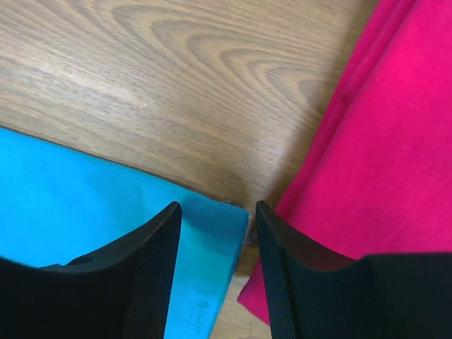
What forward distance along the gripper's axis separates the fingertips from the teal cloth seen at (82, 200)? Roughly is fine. Something like 1cm.
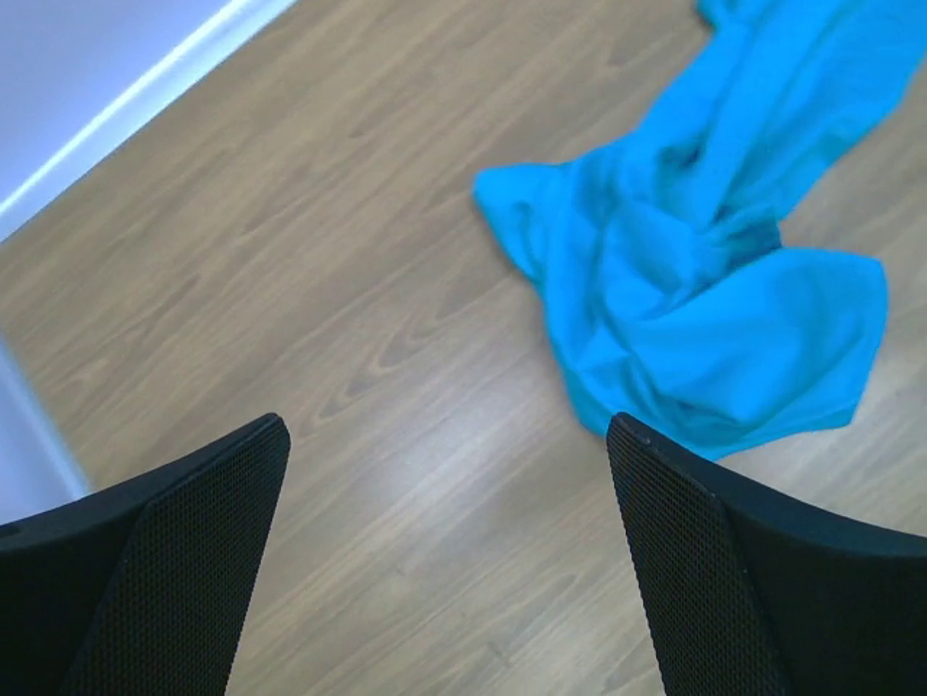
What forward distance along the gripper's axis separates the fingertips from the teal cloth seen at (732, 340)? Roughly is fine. Something like 16cm.
